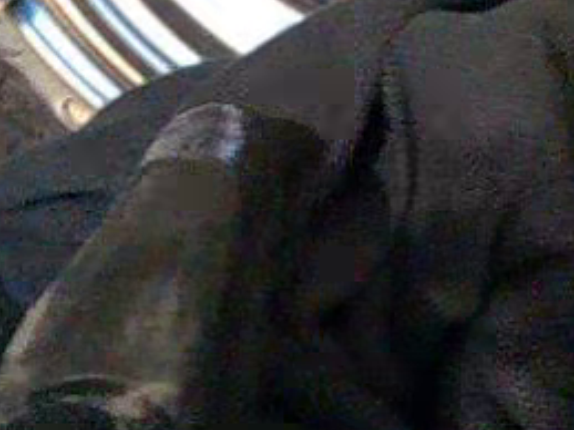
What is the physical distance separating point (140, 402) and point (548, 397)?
5.3 cm

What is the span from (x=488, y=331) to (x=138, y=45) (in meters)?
0.475

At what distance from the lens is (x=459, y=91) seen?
0.334 feet

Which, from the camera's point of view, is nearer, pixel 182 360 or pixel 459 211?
pixel 182 360

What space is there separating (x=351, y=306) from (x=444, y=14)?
1.45 inches

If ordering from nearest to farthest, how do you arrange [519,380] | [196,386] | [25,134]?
[196,386], [519,380], [25,134]

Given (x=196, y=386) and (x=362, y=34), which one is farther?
(x=362, y=34)

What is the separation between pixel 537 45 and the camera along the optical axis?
0.103 metres

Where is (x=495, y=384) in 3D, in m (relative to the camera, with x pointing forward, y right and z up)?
(0.097, 0.022, -0.018)

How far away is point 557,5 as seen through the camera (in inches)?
4.26

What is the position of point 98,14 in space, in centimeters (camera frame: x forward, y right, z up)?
(54.0, -11.5, 12.3)

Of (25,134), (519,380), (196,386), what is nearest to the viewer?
(196,386)

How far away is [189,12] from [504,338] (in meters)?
0.486

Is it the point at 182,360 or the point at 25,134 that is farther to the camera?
the point at 25,134

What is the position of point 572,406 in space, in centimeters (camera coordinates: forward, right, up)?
(9.4, 3.0, -2.0)

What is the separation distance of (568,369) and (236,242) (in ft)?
0.147

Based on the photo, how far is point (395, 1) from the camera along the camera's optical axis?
0.112 metres

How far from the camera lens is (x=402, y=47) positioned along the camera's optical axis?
105mm

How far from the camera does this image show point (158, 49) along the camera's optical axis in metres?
0.546

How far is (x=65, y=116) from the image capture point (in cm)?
52.4

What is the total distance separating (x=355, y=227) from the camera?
0.337ft

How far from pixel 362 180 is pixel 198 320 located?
4.7 cm

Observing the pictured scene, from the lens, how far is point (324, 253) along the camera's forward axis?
102 mm
